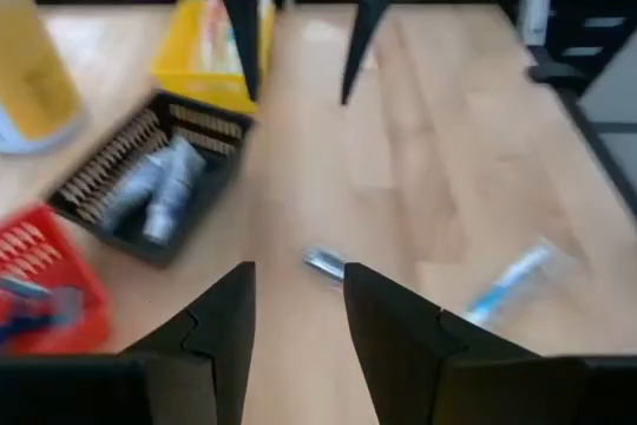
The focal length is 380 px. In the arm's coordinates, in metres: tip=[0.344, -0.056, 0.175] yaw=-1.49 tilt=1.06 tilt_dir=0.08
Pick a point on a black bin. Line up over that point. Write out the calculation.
Black bin: at (152, 188)
Spot straight below the gripper: (287, 424)
Offset right in the image ≈ -0.113 m
Offset up in the image ≈ 0.180 m
Image right, in the arm's axes = (cos(yaw), sin(yaw)) = (cos(-1.49), sin(-1.49)) = (0.081, -0.997)
Image up, in the arm's axes = (-sin(yaw), cos(yaw)) = (0.997, 0.081)
Move = offset right × image right + offset up × image up = -0.113 × (0.081, -0.997) + 0.180 × (0.997, 0.081) = (0.170, 0.127) m
New position = tip + move = (0.344, -0.056) + (0.170, 0.127) = (0.514, 0.071) m
Distance to move = √(0.170² + 0.127²) = 0.212 m
Lined up before moving (within 0.02 m)? 0.212 ≥ 0.02, so no
